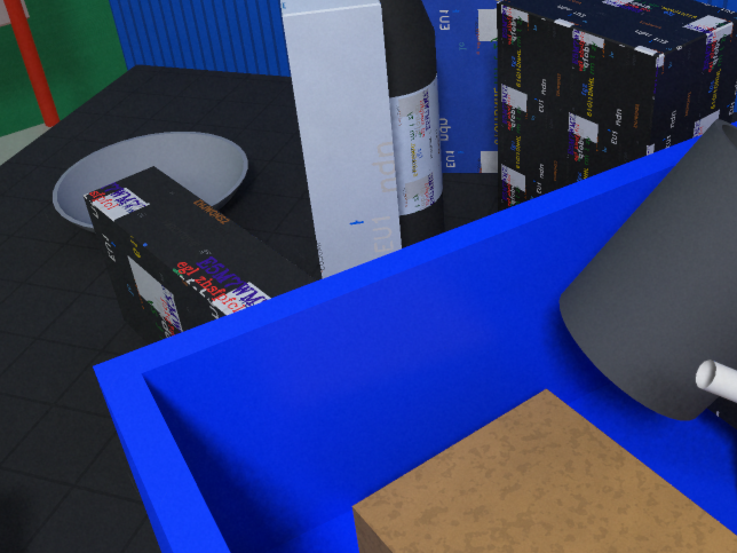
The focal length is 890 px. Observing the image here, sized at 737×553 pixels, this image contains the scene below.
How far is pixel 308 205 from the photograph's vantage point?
62.0cm

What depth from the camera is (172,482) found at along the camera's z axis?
267 millimetres

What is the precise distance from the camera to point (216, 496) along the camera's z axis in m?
0.354

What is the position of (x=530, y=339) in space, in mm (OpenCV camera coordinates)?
(73, 28, 399)

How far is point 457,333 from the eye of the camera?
374 millimetres

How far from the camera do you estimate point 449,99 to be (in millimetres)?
603

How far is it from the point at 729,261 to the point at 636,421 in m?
0.163

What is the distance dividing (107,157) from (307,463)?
1.209 feet

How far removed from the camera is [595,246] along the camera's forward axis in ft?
1.274

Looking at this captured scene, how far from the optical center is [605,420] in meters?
0.427

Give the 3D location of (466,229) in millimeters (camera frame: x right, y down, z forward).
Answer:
(40, -19, 360)

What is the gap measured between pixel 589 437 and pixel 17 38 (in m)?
1.544

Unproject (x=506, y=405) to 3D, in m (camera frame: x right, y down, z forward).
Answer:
(0.064, 0.060, 0.415)

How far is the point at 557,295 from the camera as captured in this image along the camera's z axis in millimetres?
393

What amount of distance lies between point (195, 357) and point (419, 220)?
242 millimetres

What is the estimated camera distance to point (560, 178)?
482 millimetres

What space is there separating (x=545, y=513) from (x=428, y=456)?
8.1cm

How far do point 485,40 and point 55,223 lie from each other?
32.0 centimetres
